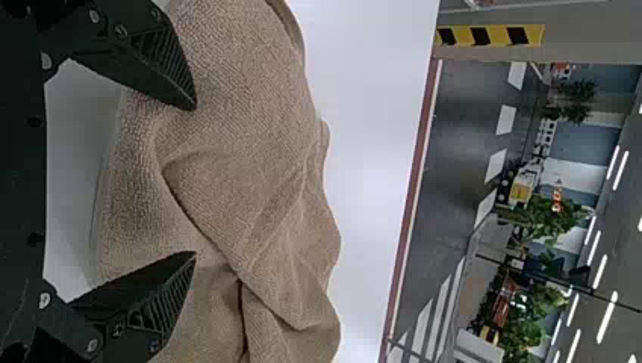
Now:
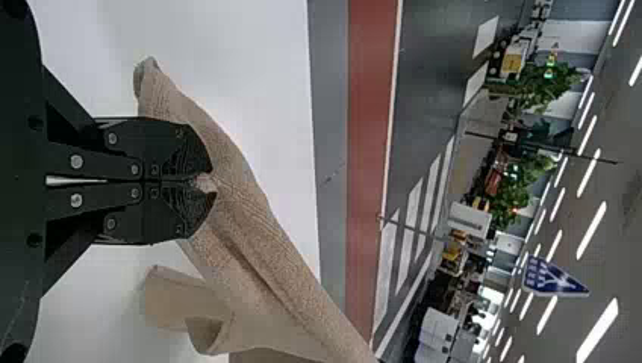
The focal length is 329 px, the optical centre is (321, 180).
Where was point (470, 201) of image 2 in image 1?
[477, 330]
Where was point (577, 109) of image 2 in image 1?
[583, 245]
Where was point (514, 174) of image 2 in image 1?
[522, 305]
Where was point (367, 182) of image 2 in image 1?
hidden
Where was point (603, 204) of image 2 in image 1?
[632, 357]
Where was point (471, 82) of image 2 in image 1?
[482, 206]
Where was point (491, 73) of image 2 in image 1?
[499, 199]
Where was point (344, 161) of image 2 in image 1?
hidden
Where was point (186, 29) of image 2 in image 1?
[331, 144]
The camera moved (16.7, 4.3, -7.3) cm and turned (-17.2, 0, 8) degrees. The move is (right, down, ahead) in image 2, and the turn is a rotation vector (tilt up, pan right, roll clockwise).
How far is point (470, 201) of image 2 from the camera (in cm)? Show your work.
In image 1: (477, 330)
Lens distortion: small
With the camera's turn undone = (477, 330) rotated by (17.2, 0, -8) degrees = (477, 202)
Disparity in x = 477 − 470 = 7 px, too small to triangulate
Depth ≈ 924.7 cm
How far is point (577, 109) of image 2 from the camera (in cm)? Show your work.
In image 1: (583, 245)
Lens distortion: small
With the camera's turn undone = (583, 245) rotated by (17.2, 0, -8) degrees = (583, 108)
Disparity in x = 583 − 577 = 6 px, too small to triangulate
Depth ≈ 989.4 cm
